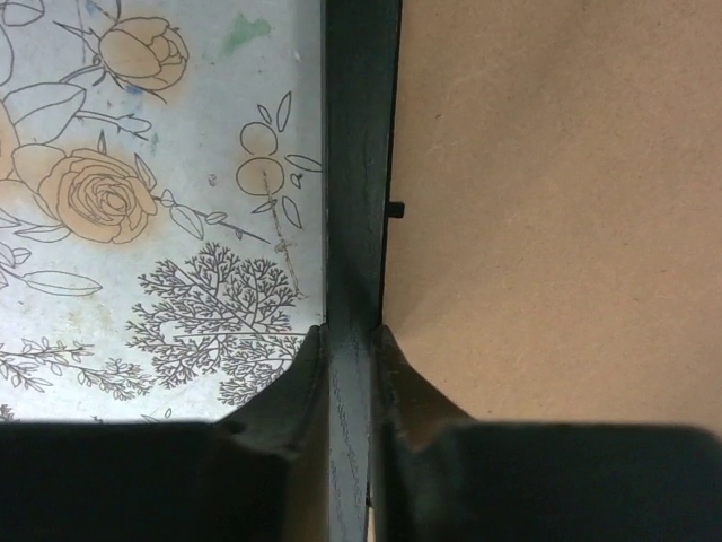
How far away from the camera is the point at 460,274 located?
5.78 inches

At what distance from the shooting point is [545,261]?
14.7 centimetres

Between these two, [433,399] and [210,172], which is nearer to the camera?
[433,399]

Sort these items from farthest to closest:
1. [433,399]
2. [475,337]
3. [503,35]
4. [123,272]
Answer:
[475,337], [123,272], [503,35], [433,399]

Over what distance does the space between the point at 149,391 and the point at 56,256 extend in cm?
5.6

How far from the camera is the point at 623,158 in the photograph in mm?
133

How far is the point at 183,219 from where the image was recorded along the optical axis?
5.26 inches

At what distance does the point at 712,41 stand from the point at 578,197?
0.047 m

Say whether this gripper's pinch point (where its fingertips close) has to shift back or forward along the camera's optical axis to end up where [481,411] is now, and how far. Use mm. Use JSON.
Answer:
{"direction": "forward", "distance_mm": 30}

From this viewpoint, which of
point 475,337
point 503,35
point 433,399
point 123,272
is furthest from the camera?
point 475,337

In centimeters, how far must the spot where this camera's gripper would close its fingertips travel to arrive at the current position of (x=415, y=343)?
2.3

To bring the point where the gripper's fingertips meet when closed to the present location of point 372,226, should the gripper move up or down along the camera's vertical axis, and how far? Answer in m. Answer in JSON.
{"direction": "up", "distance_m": 0.032}

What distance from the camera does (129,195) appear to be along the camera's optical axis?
12.8 cm

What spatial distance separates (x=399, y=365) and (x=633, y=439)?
0.254ft

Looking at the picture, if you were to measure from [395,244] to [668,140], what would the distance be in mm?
78

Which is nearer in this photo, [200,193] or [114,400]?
[200,193]

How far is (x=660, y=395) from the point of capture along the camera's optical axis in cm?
18.7

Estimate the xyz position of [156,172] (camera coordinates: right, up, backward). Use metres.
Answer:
(-0.053, 0.026, -0.126)

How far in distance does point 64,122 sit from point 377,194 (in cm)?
7.8

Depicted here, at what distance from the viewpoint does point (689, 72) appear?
0.122 meters

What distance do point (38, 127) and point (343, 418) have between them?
0.120 metres

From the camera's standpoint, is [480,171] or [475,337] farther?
[475,337]

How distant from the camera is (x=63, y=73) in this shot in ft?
0.363

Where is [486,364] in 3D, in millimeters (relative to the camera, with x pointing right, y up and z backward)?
(43, -32, -167)

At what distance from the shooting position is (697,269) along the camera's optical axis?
15.6 cm

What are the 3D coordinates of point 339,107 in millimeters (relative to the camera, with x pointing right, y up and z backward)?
(-5, 38, -113)

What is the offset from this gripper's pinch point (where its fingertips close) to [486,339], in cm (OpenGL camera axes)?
(4.4, -0.2, -1.2)
